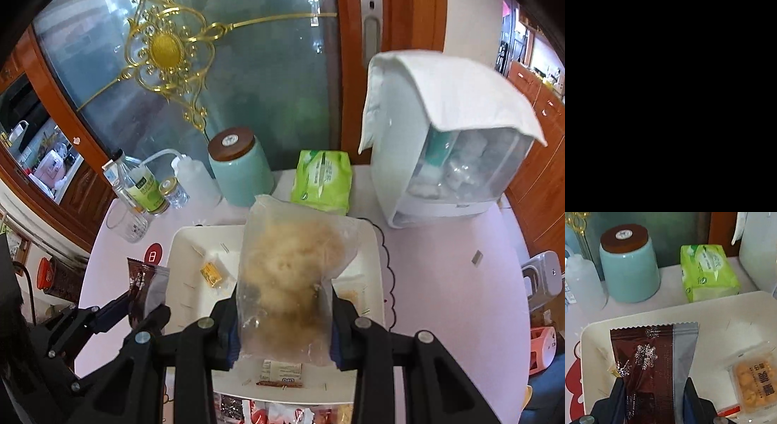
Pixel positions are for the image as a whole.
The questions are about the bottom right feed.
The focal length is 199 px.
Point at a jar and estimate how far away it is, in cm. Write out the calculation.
Location: (630, 270)
Edge pixels: (602, 269), (655, 257)
Apparent size = √((655 − 602)² + (269 − 257)²) = 54 px
True size ≈ 10.0 cm
Depth = focal length × true size ÷ apparent size = 199 × 10.0 ÷ 54 = 36.9 cm
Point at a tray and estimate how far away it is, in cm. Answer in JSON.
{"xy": [716, 312], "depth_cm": 31.0}
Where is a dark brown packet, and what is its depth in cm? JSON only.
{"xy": [648, 380], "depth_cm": 10.7}
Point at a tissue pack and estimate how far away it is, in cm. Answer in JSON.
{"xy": [708, 271], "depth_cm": 34.2}
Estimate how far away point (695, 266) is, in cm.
36.3
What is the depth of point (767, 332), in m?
0.312
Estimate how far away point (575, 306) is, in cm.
42.0
